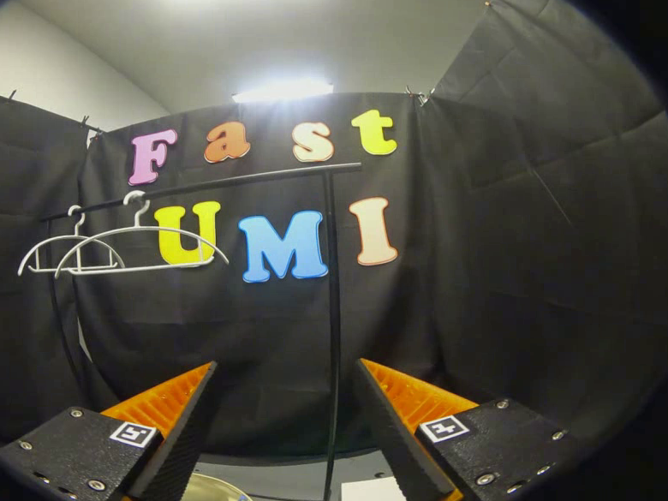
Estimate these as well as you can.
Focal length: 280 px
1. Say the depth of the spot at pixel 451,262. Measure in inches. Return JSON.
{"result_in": 35.3}
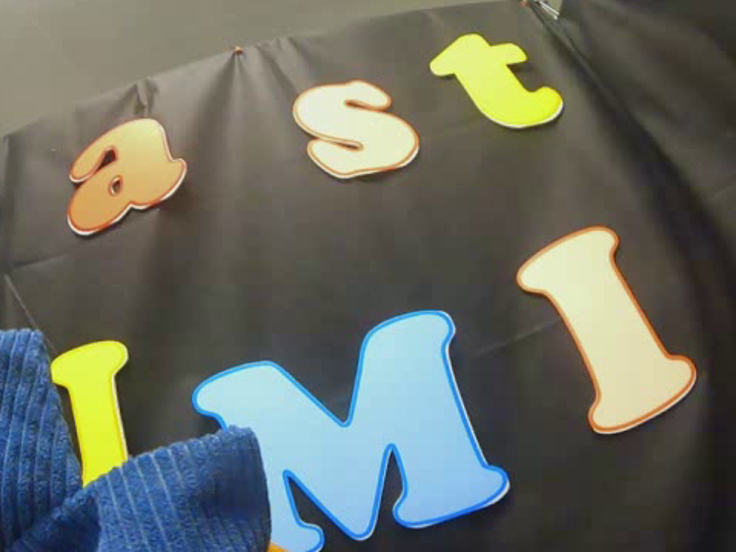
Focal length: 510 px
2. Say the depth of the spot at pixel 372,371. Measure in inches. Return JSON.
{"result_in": 21.9}
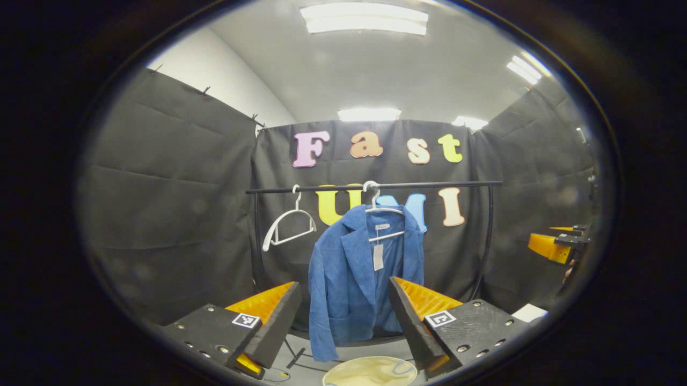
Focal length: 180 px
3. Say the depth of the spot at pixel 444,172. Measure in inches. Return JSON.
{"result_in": 38.9}
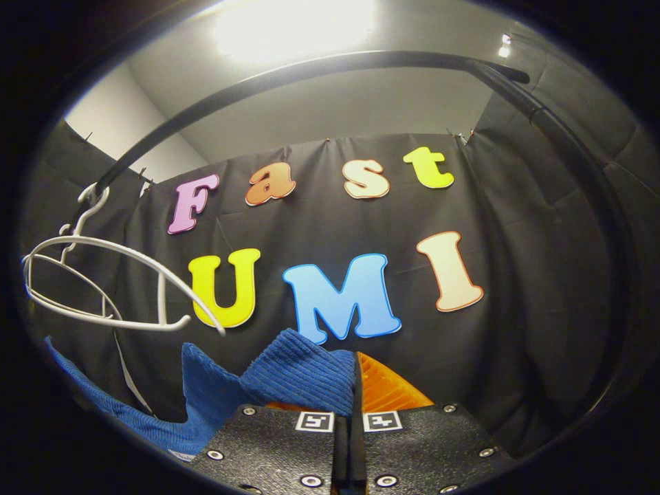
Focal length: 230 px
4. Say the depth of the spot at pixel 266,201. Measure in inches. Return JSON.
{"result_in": 32.2}
